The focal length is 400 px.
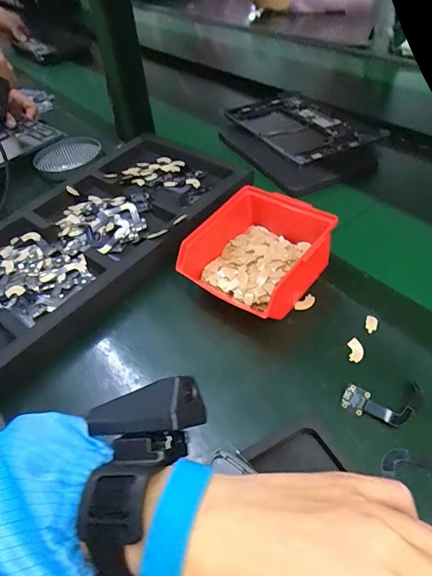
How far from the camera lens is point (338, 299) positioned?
416 mm

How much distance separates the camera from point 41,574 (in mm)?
195

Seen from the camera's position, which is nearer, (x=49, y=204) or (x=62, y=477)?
(x=62, y=477)

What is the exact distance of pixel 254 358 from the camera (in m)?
0.385

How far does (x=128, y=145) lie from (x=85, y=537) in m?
0.548

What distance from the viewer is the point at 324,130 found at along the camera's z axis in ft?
2.133

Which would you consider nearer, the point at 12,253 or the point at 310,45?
the point at 12,253

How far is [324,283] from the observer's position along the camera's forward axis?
429 mm

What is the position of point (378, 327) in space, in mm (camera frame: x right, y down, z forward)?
(158, 39, 385)

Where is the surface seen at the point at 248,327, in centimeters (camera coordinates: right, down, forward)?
(3.3, 4.0, 40.6)

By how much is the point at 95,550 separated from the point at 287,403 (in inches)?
7.88

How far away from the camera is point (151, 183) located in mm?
575

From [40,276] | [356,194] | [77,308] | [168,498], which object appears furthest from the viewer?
[356,194]

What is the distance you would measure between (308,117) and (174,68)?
0.767 m

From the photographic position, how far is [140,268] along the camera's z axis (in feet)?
1.482

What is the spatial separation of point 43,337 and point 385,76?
0.956 m

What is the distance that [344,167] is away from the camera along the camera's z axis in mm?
571

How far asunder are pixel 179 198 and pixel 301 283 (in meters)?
0.235

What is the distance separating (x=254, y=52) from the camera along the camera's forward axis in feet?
3.931

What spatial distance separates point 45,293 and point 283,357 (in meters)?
0.276

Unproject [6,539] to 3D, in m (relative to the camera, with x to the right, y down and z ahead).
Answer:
(-0.104, 0.125, 0.197)

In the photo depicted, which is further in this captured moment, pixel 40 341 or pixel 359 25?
pixel 359 25

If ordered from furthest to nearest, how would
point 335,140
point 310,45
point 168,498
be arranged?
point 310,45
point 335,140
point 168,498
